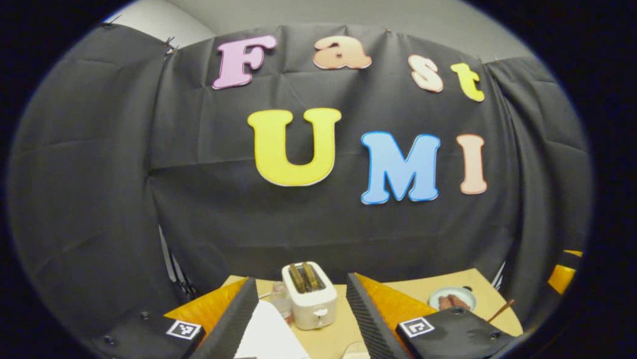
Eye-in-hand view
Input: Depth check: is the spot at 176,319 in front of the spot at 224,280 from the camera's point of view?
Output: yes
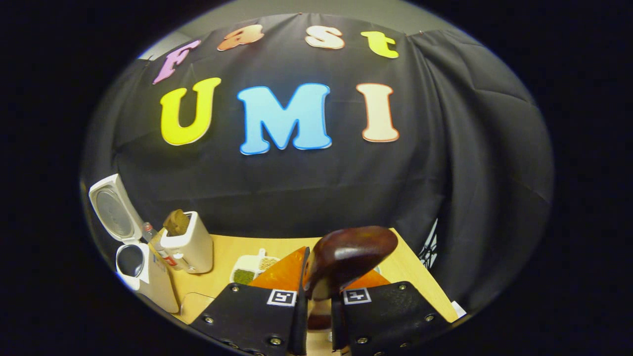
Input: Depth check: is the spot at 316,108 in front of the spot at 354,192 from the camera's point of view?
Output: yes
